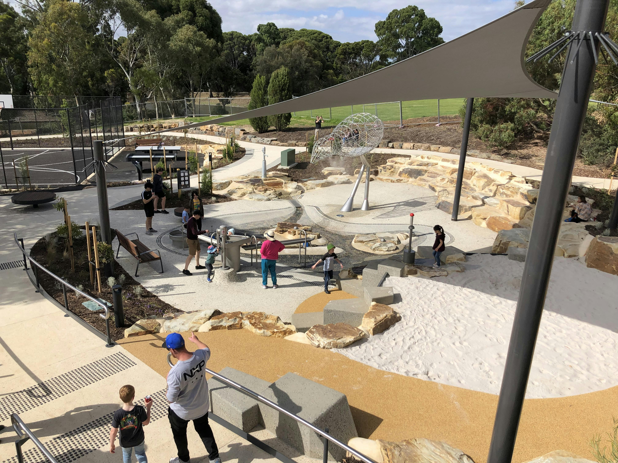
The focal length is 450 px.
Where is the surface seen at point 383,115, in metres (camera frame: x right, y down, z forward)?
(6.02, -9.38, 35.97)

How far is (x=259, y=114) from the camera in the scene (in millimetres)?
7648

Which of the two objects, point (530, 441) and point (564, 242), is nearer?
point (530, 441)

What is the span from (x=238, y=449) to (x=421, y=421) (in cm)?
229

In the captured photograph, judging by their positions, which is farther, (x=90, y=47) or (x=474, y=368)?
(x=90, y=47)

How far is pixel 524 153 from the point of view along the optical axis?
2114 cm

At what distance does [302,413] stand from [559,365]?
176 inches

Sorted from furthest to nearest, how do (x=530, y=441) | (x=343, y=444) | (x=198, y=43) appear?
(x=198, y=43) > (x=530, y=441) > (x=343, y=444)

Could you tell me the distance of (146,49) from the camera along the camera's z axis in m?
49.3

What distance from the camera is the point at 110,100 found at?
25.7 m

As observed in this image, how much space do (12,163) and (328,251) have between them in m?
19.5

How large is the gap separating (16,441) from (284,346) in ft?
12.7

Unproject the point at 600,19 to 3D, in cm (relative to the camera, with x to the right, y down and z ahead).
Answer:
(184, -134, 282)

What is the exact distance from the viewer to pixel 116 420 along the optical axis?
4.14 meters

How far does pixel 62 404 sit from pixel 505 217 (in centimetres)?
1280

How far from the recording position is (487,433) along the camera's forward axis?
5.37 meters

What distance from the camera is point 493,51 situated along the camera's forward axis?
5.38m

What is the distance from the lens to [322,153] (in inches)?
651

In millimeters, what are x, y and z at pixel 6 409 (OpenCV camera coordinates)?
(-3715, 2191, 5461)

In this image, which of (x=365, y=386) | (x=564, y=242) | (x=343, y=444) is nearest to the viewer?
(x=343, y=444)

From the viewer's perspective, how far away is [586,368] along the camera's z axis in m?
6.82

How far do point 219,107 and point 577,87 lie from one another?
133ft

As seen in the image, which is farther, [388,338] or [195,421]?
[388,338]
